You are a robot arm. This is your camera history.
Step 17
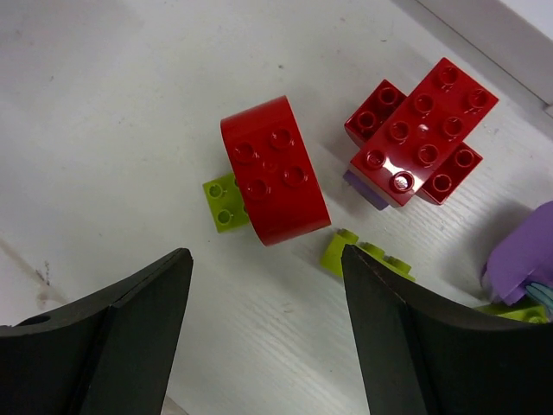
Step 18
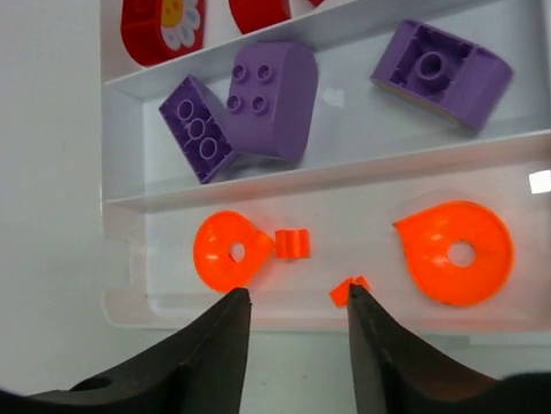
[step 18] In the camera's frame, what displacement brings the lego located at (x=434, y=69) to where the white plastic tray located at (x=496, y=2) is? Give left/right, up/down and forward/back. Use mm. 30 mm right; 33 mm up; 1 mm forward
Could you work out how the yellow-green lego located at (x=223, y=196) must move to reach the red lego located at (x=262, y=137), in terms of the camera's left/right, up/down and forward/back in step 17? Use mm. 26 mm right; 22 mm up; 58 mm back
